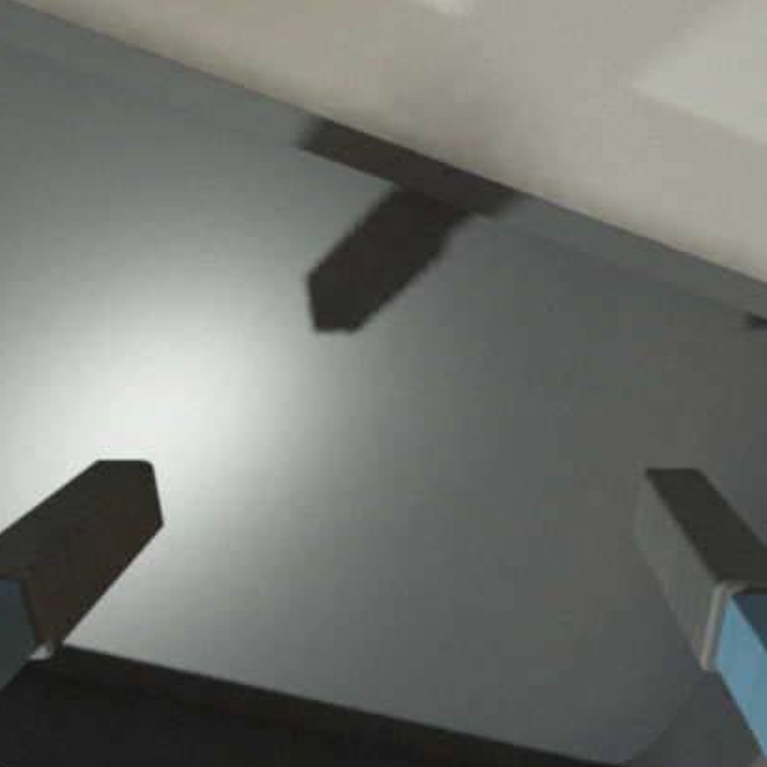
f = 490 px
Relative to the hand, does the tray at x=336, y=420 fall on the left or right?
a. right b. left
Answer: b
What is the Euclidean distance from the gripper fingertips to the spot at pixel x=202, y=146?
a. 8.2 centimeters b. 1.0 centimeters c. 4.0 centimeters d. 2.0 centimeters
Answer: a
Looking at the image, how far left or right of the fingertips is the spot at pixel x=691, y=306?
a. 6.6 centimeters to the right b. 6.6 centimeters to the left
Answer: a
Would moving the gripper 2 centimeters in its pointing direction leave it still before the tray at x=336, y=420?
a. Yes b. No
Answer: a
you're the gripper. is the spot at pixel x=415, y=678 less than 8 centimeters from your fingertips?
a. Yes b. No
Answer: b
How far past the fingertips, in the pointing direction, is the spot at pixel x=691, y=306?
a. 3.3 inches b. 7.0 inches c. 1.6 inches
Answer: c
